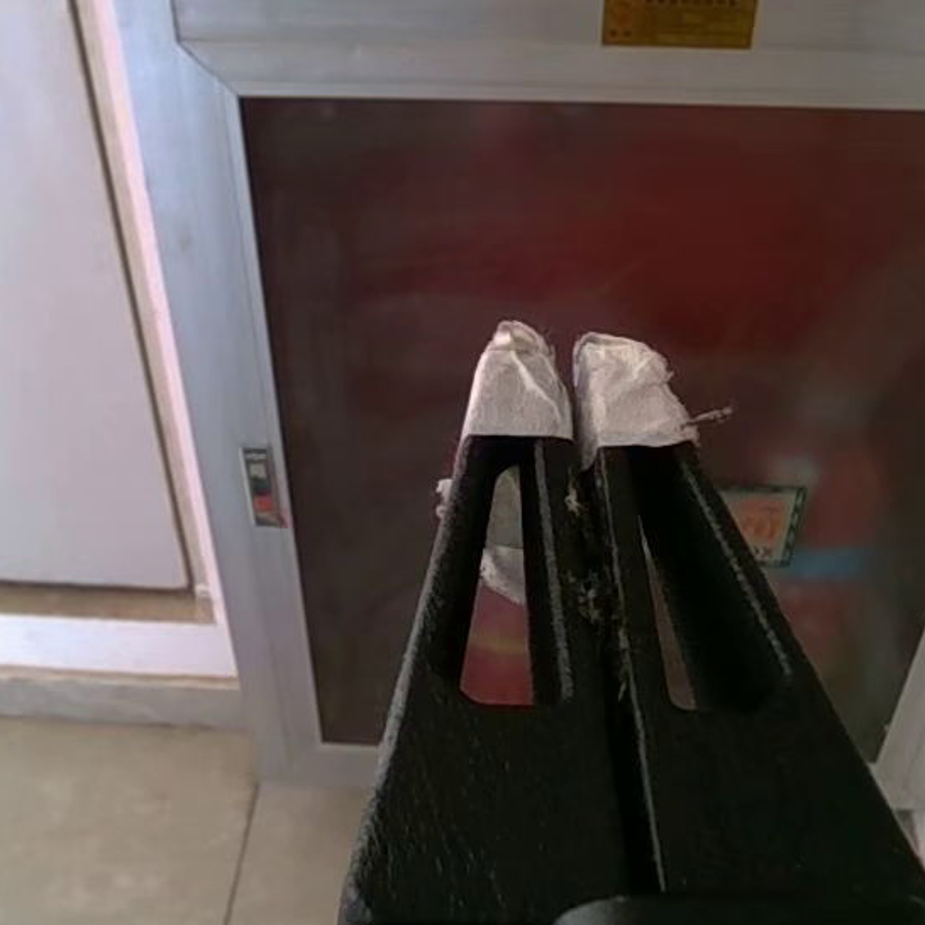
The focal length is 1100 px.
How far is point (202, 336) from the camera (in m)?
0.828
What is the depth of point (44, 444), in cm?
120.7
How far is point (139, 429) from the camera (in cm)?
118.1
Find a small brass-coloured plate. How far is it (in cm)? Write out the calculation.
Location: (653, 19)
Opposite edges: (604, 16), (755, 21)
Size in pixels = √((755 − 604)² + (21 − 16)²) = 151 px
True size ≈ 9.1 cm
Depth = focal length × true size / size in pixels = 1100 × 9.1 / 151 = 66.3 cm
